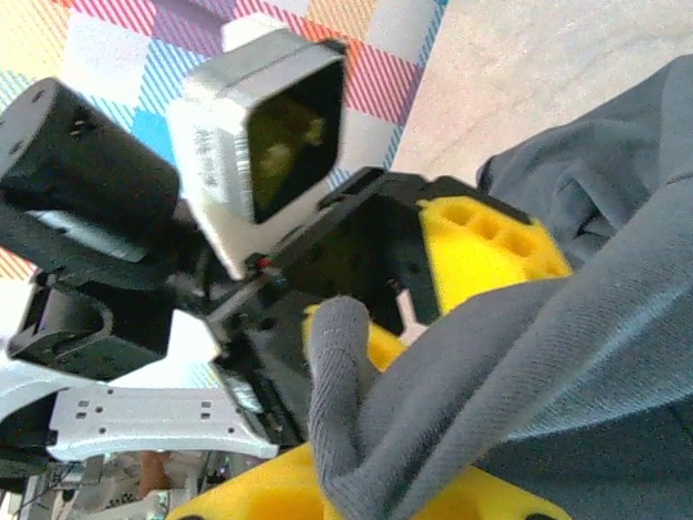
Q: is the t-shirt at (567, 345) behind the point at (235, 46) depth-wise
Answer in JSON.
A: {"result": false}
Q: In terms of distance from the camera, does the point at (176, 45) exceed the point at (265, 493)? Answer in JSON.
A: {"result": true}
Q: What's the range from the camera to the point at (487, 502) in cm? Answer in JSON.
A: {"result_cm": 6.6}
Q: Along the viewing direction, how far away is the point at (18, 233) in cm? Answer in JSON.
A: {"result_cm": 18.2}
Q: need distance the point at (106, 254) to the t-shirt at (567, 345)
Use cm. Answer in JSON.
A: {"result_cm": 17.9}
Q: What's the distance between the point at (18, 233) and the point at (265, 493) in cm? Answer in JSON.
A: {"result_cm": 16.0}
Q: Depth reading at the point at (106, 254) in cm? Answer in JSON.
A: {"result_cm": 20.0}
Q: What's the range from the camera to the point at (484, 198) in cm? Answer in JSON.
A: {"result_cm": 18.3}
